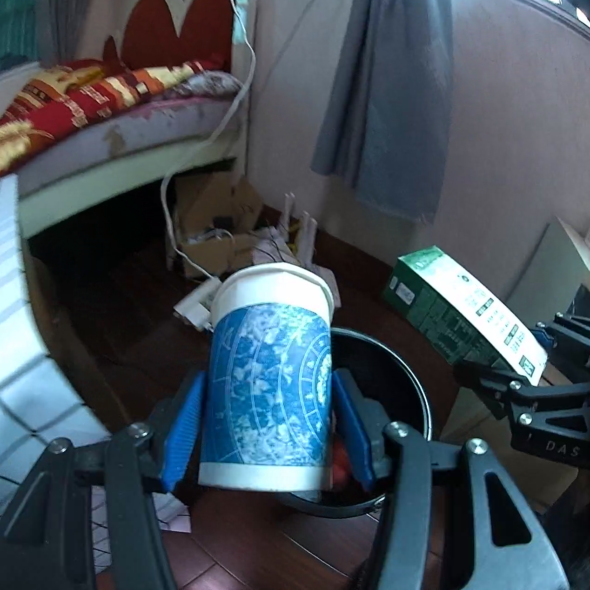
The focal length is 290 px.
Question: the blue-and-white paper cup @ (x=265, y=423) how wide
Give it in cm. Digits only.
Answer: 4.5

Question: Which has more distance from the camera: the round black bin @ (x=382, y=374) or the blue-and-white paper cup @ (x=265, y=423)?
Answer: round black bin

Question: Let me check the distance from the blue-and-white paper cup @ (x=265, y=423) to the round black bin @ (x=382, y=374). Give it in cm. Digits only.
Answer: 33.1

